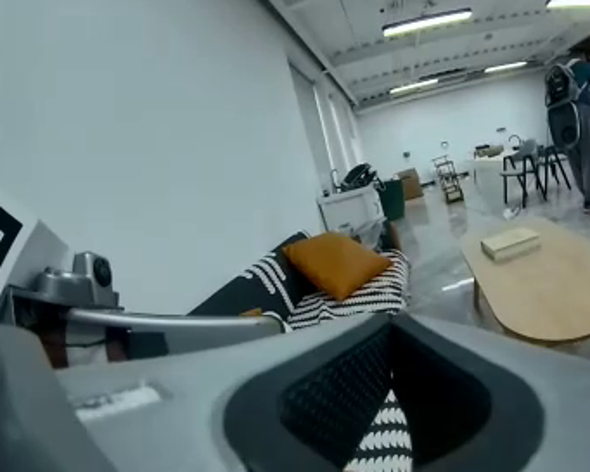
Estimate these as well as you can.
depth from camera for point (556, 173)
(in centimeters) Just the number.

230.0

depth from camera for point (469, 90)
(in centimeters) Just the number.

367.2

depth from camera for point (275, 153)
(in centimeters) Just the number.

187.3

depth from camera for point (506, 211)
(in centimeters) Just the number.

225.3

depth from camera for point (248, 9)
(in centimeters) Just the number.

173.4

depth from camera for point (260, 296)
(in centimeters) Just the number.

121.6

